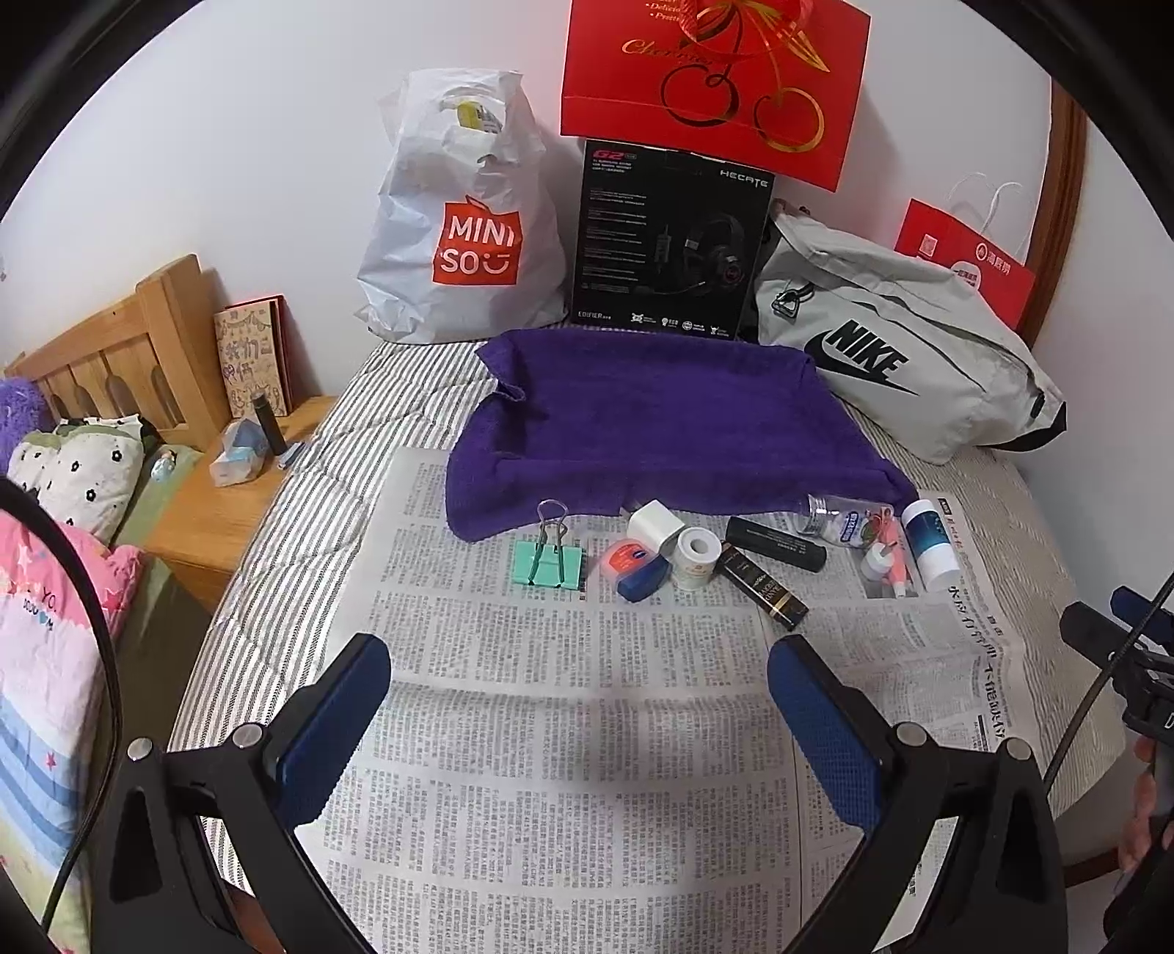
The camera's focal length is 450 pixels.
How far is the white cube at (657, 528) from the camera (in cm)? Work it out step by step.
Real size: about 3.1 cm
Endpoints: (634, 512), (673, 539)
Size in the image = sqrt((673 - 634)^2 + (539 - 512)^2) = 47 px
Distance = focal length * real size / size in the image = 450 * 3.1 / 47 = 29.7 cm
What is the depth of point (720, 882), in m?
0.158
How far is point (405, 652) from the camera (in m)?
0.239
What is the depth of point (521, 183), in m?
0.329
